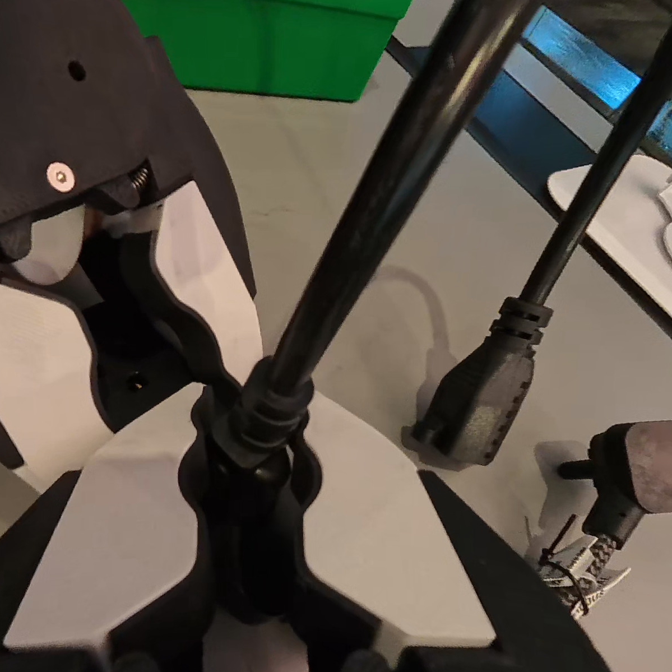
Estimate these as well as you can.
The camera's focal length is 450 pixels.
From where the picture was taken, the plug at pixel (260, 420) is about 0.093 meters away.
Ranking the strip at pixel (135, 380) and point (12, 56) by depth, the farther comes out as the strip at pixel (135, 380).
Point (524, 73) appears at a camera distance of 0.499 meters.
